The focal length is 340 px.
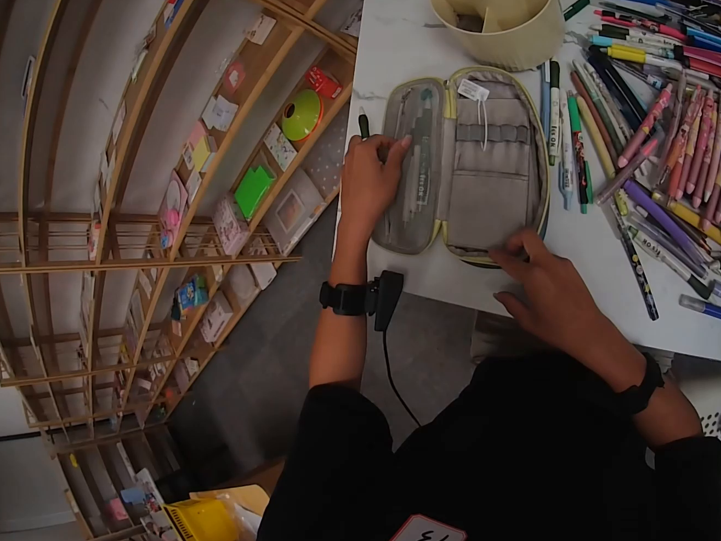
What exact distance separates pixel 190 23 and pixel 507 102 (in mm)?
787

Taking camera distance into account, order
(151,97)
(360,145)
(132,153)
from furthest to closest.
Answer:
(132,153)
(151,97)
(360,145)

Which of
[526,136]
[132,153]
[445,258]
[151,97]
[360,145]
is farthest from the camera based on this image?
[132,153]

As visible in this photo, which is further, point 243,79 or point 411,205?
point 243,79

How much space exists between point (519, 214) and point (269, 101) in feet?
3.281

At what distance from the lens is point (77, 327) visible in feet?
3.884

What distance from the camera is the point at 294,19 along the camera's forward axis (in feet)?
2.038

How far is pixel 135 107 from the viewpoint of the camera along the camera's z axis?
551 mm

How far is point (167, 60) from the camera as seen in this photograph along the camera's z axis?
0.668m

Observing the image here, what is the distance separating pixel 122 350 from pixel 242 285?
883mm

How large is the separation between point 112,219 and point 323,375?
103.8cm

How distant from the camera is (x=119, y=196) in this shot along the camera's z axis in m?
0.915

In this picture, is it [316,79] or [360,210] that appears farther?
[316,79]

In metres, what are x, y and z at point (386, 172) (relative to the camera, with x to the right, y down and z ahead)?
(0.030, -0.109, 0.367)

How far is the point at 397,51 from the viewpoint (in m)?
0.416

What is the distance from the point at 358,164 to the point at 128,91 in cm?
74.1

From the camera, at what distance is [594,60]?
0.830 feet

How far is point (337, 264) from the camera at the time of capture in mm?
378

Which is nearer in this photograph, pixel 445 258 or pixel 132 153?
pixel 445 258

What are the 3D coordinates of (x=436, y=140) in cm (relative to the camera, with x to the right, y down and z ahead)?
(9.0, -15.1, 36.8)

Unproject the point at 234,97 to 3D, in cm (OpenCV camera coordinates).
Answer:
(-34.1, -46.9, 78.7)

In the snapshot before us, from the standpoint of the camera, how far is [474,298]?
1.291 ft

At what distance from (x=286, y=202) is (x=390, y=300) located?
116.3 cm
